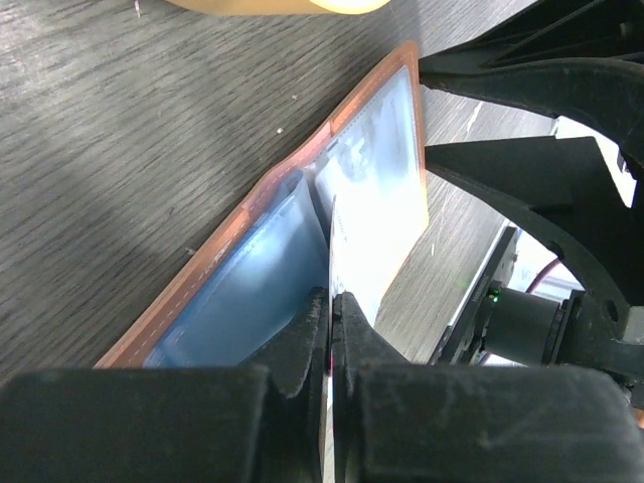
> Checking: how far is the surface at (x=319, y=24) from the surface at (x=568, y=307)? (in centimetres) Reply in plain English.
The surface at (x=319, y=24) and the surface at (x=568, y=307) sit about 32.7 cm from each other.
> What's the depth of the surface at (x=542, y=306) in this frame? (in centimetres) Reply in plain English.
Seen from the camera, the surface at (x=542, y=306) lies at a depth of 36.4 cm.
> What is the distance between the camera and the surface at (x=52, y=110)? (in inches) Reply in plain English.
The z-distance from the camera to the surface at (x=52, y=110) is 3.1 in.
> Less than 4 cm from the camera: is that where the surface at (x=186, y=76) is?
no
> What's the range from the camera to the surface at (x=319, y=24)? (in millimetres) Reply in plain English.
From the lens, the surface at (x=319, y=24) is about 133 mm away.
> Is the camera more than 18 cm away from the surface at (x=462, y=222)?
yes
